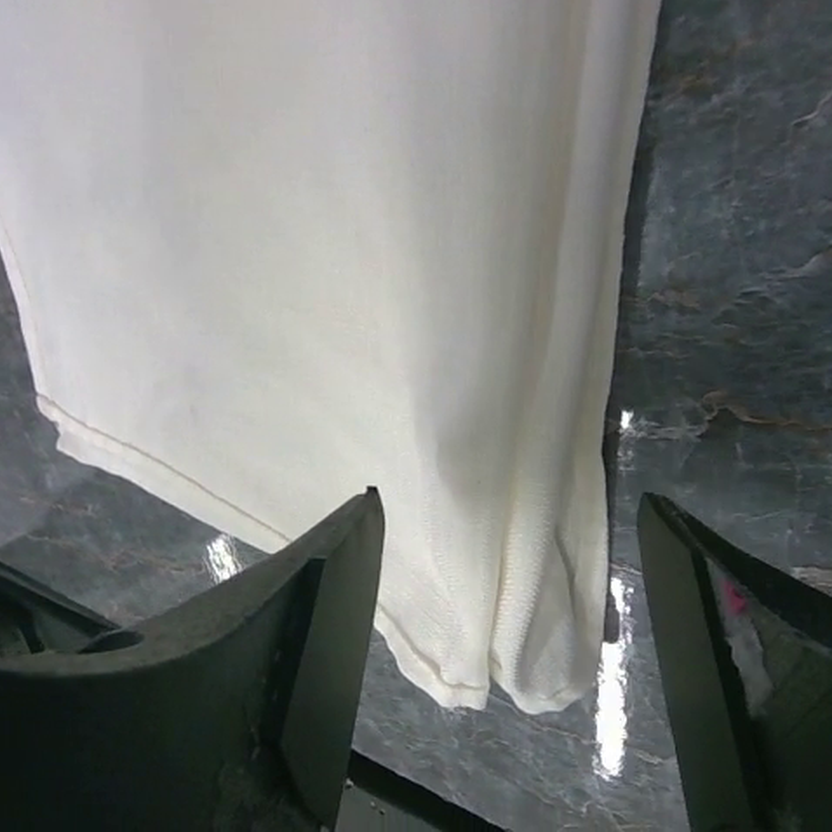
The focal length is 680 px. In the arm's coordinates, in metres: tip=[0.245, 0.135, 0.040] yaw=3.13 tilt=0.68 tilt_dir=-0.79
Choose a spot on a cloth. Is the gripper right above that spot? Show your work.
Cloth: pixel (307, 230)
Where the gripper would land: (549, 475)
Error right in the image ≈ -0.081 m
Error up in the image ≈ 0.051 m
Image right, in the arm's axes = (cos(yaw), sin(yaw)) = (cos(3.13), sin(3.13)) = (-1.000, 0.012)
Image up, in the arm's axes = (-sin(yaw), cos(yaw)) = (-0.012, -1.000)
Move = error right × image right + error up × image up = -0.081 × (-1.000, 0.012) + 0.051 × (-0.012, -1.000) = (0.080, -0.052) m
Target = tip + move = (0.245, 0.135) + (0.080, -0.052) = (0.325, 0.083) m
Distance to move = √(0.080² + (-0.052)²) = 0.095 m
Lined up (within 0.02 m)? 0.095 ≥ 0.02, so no
